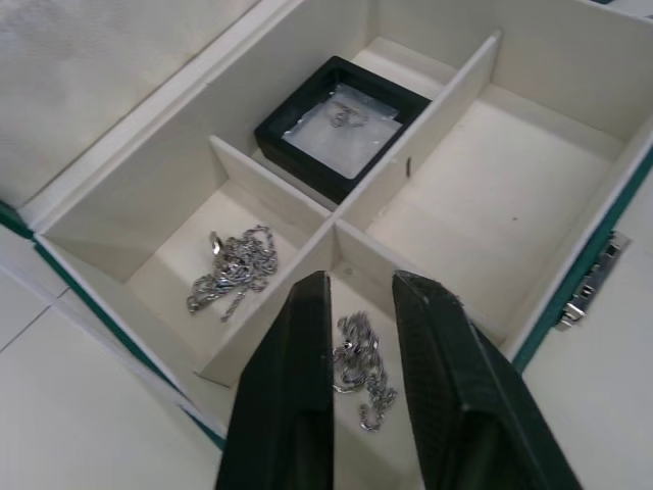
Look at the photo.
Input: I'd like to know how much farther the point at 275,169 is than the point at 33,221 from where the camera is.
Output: 5.5 cm
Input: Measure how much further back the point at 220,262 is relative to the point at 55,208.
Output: 3.0 cm
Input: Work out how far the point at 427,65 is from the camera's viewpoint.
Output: 23.4 cm
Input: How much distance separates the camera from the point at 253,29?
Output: 18.9 cm
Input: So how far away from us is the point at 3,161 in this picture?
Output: 15.2 cm
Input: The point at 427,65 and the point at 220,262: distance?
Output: 16.4 cm
